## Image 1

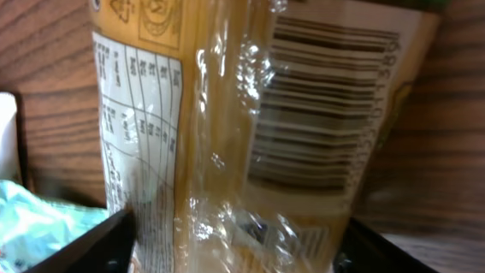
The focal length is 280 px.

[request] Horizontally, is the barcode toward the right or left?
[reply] right
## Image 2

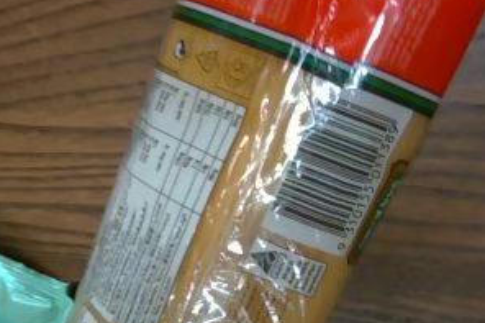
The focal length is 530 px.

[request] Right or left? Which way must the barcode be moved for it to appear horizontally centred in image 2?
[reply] left
